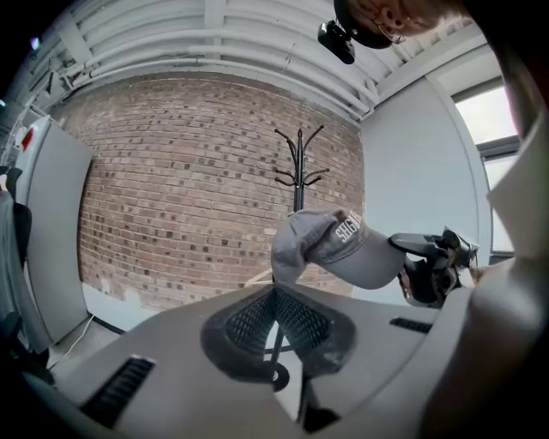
> If you measured from the camera, would the surface at [372, 204] or the stand at pixel [298, 162] be closer?
stand at pixel [298, 162]
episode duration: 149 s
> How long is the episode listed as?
The episode duration is listed as 149 s.
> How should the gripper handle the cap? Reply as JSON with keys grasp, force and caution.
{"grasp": "pinch the edge of the brim or a fold of fabric", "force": "light", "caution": "avoid creasing the brim or crushing the crown"}
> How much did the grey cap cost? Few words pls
Can't tell from a photo.
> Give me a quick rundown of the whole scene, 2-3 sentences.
A wide fisheye view of a room with a brick wall, white exposed ceiling beams and pipes, and a window on the right. A grey baseball cap is in front of a dark coat rack, with the black gripper jaws at the bottom of the view. Part of a person's face shows at the top edge.
> How far off is the surface at [347, 197] from whoever took this picture? Answer in centimeters. Leave out the unit.
123.0
